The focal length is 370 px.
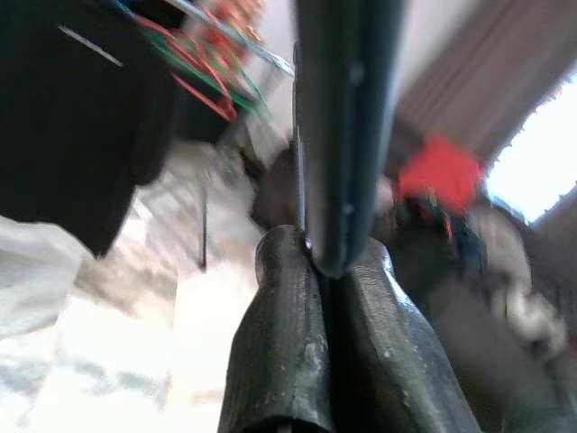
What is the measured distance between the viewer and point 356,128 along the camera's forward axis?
66mm

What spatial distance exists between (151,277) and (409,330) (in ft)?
4.11

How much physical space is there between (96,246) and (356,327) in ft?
3.48

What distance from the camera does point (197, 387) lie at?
1004 millimetres

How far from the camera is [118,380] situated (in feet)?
2.92

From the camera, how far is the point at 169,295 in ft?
3.90

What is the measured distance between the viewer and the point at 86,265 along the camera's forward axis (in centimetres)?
108.0

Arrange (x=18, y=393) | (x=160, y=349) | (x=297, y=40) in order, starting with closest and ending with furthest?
1. (x=297, y=40)
2. (x=18, y=393)
3. (x=160, y=349)

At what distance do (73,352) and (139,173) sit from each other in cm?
46.4

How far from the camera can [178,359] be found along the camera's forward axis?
1030mm

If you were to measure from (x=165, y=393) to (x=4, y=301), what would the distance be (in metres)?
0.45

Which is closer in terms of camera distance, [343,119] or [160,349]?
[343,119]

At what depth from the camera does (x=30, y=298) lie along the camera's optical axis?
91.0cm

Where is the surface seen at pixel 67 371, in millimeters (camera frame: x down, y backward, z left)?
(358, -840, 522)

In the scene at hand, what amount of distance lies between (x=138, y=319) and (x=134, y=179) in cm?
43.8

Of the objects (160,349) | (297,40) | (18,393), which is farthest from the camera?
(160,349)

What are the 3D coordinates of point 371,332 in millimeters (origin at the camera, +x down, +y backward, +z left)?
(19, -60, -13)

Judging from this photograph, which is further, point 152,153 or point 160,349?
point 160,349

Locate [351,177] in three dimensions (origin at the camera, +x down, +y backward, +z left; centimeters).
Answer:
(-0.8, -7.1, -1.2)

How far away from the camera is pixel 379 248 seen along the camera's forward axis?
0.08 m

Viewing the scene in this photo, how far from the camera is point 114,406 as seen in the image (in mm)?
842

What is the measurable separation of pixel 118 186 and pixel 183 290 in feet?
1.64

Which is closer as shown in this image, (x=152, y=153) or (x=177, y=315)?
(x=152, y=153)
